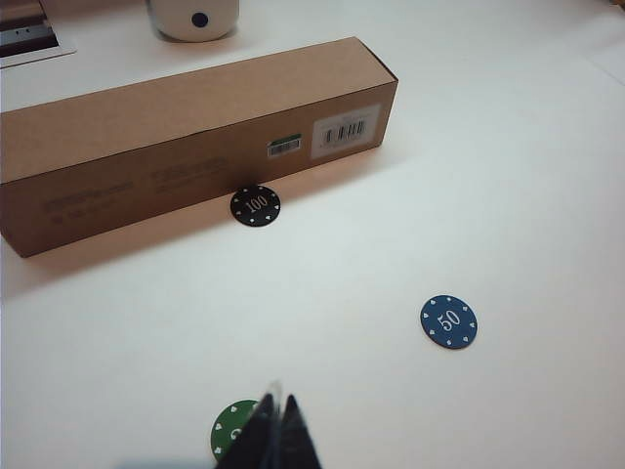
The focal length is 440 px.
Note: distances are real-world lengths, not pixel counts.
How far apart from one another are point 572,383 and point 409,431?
0.116 m

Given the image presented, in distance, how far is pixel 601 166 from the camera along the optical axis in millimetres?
409

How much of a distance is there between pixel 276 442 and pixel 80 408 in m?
0.216

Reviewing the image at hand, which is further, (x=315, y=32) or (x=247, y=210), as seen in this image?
(x=315, y=32)

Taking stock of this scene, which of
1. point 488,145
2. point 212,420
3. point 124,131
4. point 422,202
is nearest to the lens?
point 212,420

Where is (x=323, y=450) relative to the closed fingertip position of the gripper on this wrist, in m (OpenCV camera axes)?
(0.011, 0.084, 0.157)

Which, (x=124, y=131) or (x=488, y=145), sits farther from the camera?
(x=488, y=145)

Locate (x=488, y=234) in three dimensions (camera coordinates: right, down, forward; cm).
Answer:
(13.3, -0.1, 35.2)

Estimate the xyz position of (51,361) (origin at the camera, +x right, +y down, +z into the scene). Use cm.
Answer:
(-16.1, 7.5, 26.6)

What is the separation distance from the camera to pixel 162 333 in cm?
28.2

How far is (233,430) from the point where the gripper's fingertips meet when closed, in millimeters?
178

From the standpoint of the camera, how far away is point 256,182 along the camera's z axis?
355mm

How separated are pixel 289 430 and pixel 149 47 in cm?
45.6

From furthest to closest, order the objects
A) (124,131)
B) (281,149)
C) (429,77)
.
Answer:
(429,77) → (281,149) → (124,131)

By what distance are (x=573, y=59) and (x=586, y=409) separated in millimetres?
404

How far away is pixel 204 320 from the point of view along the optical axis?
0.289m

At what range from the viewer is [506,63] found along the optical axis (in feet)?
1.600

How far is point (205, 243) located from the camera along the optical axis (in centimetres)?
32.2

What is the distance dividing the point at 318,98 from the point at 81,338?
0.225m

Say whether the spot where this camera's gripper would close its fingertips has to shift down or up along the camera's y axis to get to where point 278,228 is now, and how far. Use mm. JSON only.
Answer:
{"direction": "up", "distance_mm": 44}

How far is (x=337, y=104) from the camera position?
333 mm

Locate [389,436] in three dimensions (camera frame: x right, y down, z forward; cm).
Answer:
(4.0, 11.7, 26.0)

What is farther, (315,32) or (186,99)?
(315,32)

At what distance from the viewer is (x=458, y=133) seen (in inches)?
16.41

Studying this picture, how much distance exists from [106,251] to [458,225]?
0.264 metres

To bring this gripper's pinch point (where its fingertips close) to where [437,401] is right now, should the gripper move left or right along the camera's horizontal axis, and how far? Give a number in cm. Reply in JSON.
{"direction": "right", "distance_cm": 8.1}

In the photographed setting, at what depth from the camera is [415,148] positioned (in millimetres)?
400
